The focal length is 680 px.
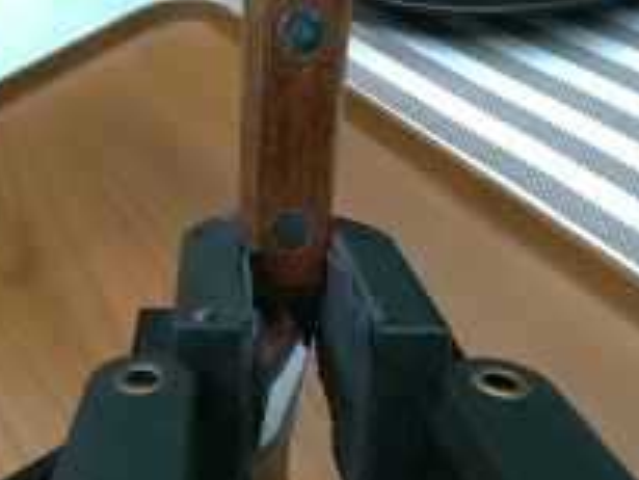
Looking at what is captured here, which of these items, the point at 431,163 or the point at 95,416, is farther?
the point at 431,163

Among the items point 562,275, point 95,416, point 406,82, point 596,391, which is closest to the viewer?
point 95,416

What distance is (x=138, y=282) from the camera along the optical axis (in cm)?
22.8

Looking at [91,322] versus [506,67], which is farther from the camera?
[506,67]

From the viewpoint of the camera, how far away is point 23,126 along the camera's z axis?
28.6 cm

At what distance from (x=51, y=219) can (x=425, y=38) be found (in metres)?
0.179

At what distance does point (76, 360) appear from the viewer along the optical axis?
0.210 meters

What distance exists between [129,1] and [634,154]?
0.827ft

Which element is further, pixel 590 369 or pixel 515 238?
pixel 515 238

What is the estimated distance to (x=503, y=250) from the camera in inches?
8.88

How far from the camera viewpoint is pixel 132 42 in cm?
32.0

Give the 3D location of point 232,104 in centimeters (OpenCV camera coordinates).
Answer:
(-3.7, -5.7, 28.3)

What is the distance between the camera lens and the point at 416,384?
0.076 meters

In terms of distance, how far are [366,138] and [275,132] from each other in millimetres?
184

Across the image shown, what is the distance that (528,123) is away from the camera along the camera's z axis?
0.267 metres

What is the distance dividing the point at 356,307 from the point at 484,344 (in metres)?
0.133

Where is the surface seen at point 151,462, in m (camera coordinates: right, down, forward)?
(-0.014, 0.019, 0.055)

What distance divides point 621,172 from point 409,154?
70mm

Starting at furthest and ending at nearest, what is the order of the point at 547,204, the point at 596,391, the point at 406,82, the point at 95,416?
1. the point at 406,82
2. the point at 547,204
3. the point at 596,391
4. the point at 95,416

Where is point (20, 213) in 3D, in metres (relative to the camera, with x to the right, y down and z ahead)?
(-0.118, -0.010, 0.253)

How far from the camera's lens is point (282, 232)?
0.279 ft

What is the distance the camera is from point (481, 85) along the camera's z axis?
283mm

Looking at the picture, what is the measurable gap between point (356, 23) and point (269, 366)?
0.844ft
